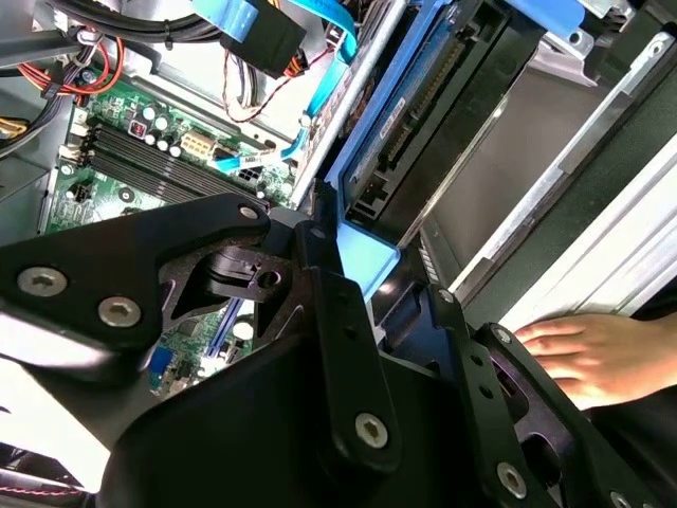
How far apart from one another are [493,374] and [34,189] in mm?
349

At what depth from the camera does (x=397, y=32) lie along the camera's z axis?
6.07 inches

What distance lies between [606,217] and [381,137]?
0.316m

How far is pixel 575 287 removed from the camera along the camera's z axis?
0.397m

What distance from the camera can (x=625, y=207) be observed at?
1.165 ft

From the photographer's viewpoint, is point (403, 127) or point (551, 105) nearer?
point (403, 127)

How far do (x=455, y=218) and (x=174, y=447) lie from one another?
22.1 centimetres

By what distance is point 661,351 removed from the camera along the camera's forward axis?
1.297 feet

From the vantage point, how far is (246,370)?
72mm

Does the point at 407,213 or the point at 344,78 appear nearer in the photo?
the point at 407,213

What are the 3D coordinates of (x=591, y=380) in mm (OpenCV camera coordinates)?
(234, 118, 381)

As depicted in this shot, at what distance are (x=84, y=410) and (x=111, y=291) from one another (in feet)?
0.059

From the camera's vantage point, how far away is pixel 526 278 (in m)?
0.175

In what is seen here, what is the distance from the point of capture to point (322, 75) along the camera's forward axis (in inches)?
11.16

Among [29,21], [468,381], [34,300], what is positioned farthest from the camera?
[29,21]

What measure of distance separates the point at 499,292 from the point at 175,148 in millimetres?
233

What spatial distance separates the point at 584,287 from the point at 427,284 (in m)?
0.341

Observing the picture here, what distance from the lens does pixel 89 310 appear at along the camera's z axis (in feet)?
0.206

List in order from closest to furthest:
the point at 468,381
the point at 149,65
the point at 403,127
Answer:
the point at 468,381 < the point at 403,127 < the point at 149,65

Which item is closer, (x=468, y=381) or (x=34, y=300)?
(x=34, y=300)

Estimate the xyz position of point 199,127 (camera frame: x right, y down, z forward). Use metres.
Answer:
(-0.097, -0.088, 0.295)

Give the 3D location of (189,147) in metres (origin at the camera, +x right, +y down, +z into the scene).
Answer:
(-0.103, -0.073, 0.292)

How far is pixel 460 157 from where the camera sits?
13.2 cm
